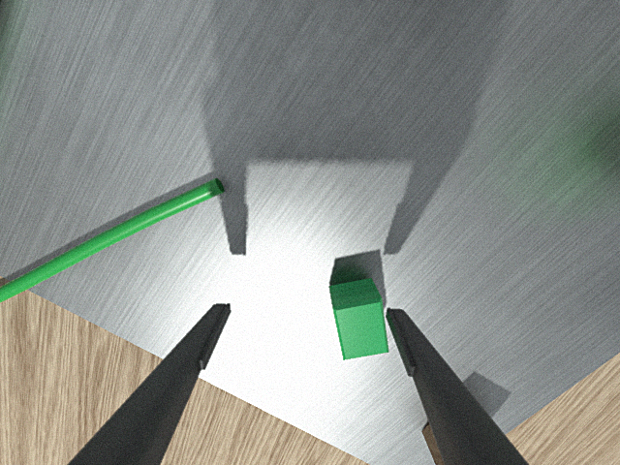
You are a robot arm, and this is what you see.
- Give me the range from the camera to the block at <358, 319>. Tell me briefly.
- It's about 4.2 inches away.
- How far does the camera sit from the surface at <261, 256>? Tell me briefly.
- Roughly 4.6 inches from the viewpoint.
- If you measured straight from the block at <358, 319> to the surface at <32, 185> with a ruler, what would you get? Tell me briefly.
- Estimated: 5.8 inches.
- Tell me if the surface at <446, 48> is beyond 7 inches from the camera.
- nope
